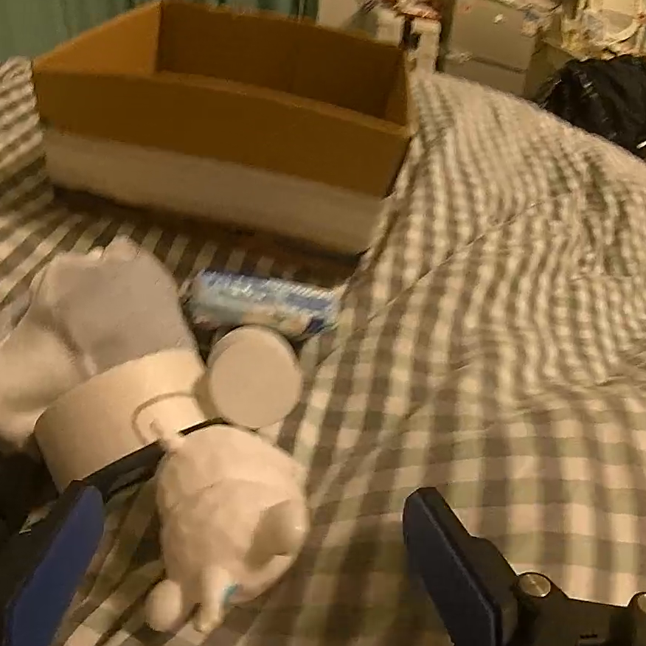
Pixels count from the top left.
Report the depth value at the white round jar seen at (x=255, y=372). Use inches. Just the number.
6.5
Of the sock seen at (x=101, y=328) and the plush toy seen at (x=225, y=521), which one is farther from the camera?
sock
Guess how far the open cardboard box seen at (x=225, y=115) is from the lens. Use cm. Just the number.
20.4
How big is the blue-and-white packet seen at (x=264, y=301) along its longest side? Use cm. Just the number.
7.7
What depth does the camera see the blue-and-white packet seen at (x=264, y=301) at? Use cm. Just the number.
22.1
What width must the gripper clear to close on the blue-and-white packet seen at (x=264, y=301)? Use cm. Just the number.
2.4
